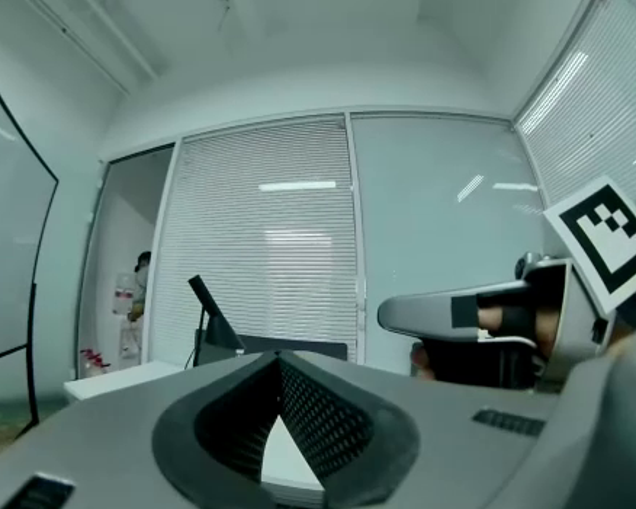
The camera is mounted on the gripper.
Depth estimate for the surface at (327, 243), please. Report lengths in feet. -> 3.8
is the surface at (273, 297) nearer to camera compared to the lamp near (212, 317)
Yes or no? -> no
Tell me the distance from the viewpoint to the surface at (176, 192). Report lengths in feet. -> 4.2
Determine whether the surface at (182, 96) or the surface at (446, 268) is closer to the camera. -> surface at (446, 268)
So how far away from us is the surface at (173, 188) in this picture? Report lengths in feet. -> 4.2
